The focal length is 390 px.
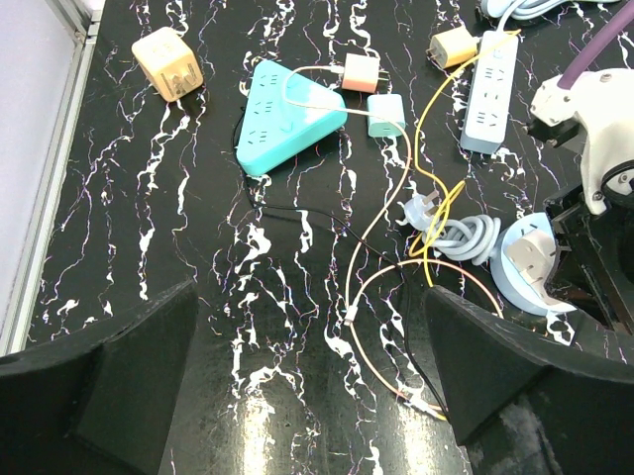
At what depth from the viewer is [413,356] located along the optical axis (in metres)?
0.37

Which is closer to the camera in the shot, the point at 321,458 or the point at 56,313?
the point at 321,458

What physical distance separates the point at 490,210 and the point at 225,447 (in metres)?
0.36

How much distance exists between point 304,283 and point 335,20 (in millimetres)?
388

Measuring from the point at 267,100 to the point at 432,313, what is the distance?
37.7cm

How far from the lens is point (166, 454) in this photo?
34.6 centimetres

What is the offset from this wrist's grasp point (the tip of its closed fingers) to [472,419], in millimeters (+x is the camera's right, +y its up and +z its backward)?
(45, -30, 42)

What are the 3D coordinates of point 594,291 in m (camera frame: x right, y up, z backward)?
(0.182, -0.033, -0.251)

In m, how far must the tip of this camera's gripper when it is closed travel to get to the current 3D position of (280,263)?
0.27

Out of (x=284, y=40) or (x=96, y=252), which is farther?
(x=284, y=40)

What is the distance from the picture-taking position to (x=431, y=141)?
464mm

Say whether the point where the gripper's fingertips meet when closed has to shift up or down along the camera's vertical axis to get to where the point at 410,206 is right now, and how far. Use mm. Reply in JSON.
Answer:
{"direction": "up", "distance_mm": 56}

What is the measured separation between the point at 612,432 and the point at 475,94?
46.6 cm

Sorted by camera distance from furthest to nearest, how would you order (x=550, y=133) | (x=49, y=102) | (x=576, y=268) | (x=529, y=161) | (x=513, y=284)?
1. (x=49, y=102)
2. (x=529, y=161)
3. (x=513, y=284)
4. (x=576, y=268)
5. (x=550, y=133)

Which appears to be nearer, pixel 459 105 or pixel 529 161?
pixel 529 161

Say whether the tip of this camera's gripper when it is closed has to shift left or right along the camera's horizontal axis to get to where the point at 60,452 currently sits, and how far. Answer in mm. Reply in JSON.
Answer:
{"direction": "left", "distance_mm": 44}

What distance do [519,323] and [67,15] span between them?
0.73 metres

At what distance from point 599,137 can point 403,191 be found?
0.24 m

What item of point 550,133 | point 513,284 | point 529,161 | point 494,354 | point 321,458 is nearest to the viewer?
point 494,354

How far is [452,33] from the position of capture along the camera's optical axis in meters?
0.49

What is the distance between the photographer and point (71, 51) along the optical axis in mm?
574

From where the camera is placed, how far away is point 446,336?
127 mm

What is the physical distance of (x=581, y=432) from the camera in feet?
0.21

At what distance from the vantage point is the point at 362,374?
0.37 m

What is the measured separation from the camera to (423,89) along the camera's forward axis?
49.3 cm

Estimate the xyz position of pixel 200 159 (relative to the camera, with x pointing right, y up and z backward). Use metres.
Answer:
(-0.142, 0.098, -0.464)

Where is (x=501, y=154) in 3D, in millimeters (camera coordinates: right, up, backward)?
(216, 102, -453)
